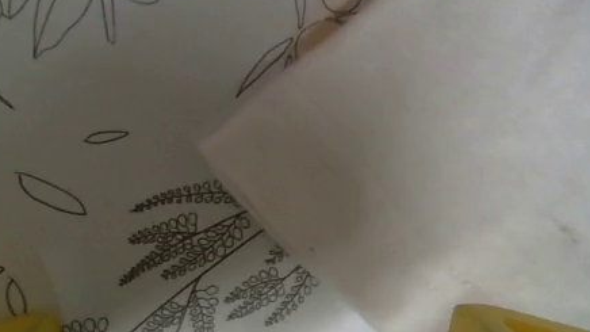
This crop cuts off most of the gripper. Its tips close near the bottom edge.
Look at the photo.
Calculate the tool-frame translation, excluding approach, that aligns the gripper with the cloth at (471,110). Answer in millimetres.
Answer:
right: 45; up: 29
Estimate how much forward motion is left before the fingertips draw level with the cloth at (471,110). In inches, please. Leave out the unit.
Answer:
1.3
